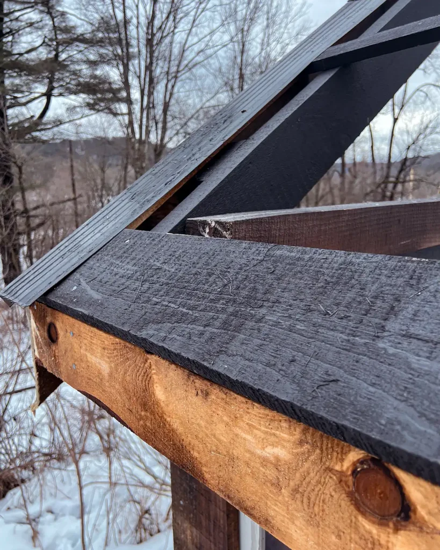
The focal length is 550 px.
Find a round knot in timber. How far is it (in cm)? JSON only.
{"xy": [379, 490], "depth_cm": 33.1}
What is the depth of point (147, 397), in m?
0.46
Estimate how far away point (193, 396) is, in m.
0.42
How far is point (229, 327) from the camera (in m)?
0.38
